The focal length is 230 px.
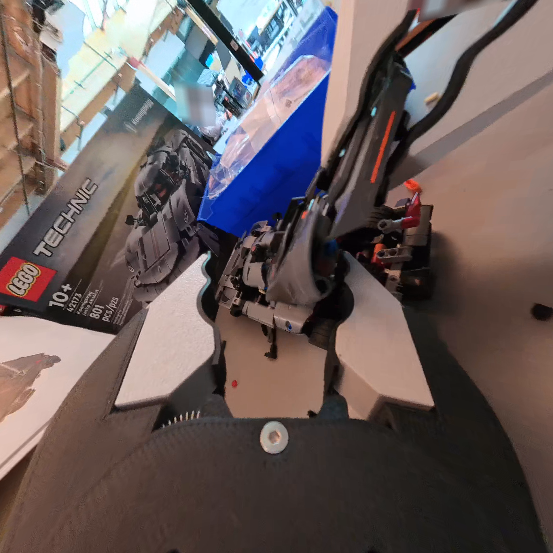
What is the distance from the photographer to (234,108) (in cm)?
259.0

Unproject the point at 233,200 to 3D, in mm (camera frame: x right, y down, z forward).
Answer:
(-60, -106, 324)

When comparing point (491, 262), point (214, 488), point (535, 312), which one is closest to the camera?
point (214, 488)

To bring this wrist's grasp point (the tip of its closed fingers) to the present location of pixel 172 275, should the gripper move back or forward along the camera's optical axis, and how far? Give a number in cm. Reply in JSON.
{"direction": "forward", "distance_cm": 21.5}

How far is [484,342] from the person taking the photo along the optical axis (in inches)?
5.45

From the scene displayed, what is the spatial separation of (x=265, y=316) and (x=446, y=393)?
171mm

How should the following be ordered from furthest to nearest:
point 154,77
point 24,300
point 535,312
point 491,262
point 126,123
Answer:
1. point 154,77
2. point 126,123
3. point 24,300
4. point 491,262
5. point 535,312

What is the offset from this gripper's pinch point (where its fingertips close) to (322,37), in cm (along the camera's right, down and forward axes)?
(6.7, -33.0, 18.3)

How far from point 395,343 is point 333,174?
73 millimetres

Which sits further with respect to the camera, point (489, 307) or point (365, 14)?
point (489, 307)

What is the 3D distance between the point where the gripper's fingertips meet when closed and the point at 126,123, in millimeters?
387

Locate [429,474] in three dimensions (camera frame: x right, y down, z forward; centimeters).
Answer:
(2.9, 3.8, 4.4)

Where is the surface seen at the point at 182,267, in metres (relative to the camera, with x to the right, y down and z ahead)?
(-0.155, -0.015, 0.381)

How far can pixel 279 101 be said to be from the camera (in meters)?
0.26

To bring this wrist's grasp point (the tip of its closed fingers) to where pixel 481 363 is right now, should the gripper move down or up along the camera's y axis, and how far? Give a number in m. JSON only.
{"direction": "down", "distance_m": 0.066}

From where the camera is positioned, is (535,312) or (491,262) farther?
(491,262)

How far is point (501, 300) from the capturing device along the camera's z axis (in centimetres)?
14.1

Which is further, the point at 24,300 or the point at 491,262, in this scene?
the point at 24,300

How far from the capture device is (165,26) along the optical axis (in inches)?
184.73

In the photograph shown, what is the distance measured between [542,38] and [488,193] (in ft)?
0.47

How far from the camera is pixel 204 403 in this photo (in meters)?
0.06

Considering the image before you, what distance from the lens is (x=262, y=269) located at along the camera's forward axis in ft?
0.71

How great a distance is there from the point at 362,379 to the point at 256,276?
0.536ft

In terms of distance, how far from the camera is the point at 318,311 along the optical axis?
0.18 metres

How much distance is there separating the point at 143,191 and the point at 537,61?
41.3 centimetres

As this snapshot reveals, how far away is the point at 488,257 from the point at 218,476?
0.638 feet

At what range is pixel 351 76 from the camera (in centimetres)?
7.6
